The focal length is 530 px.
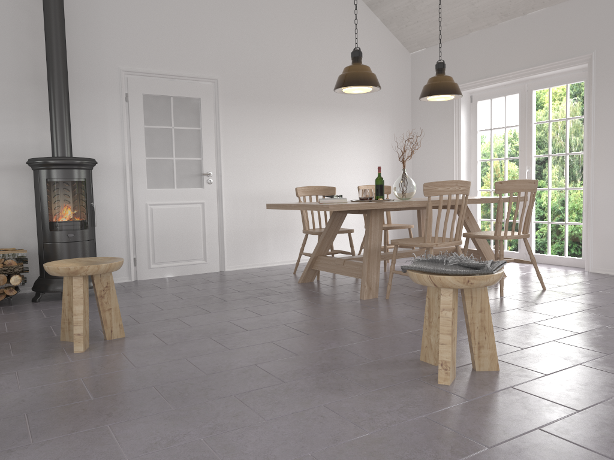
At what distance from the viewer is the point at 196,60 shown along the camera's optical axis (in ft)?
18.1

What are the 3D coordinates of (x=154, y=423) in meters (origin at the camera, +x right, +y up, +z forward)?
(-0.57, -0.72, 1.98)

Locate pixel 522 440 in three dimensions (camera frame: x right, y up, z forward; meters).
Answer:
(0.72, -0.71, 1.78)

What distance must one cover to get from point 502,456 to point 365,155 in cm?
533

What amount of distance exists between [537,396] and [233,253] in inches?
162

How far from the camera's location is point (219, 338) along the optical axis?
10.3 ft

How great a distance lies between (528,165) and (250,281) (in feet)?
10.9

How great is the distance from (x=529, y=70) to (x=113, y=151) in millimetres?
4325

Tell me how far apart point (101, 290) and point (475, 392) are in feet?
6.99

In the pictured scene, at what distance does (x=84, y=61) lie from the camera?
4.96 metres

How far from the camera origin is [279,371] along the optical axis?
2522 millimetres

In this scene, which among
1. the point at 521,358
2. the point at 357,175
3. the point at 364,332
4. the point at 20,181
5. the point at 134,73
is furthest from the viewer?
the point at 357,175

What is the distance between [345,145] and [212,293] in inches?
114

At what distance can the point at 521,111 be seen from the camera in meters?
5.91

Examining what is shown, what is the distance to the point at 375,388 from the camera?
2279 mm

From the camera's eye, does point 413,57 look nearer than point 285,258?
No

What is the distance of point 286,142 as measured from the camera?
613 centimetres

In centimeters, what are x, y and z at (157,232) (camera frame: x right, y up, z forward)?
(-151, -2, 540)

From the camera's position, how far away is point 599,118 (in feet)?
16.4

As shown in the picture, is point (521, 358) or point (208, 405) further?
point (521, 358)

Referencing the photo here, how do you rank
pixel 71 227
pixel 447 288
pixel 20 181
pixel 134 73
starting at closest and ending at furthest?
pixel 447 288 → pixel 71 227 → pixel 20 181 → pixel 134 73

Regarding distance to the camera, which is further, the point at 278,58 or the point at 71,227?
the point at 278,58

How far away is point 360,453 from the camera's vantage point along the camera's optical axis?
1.72 meters
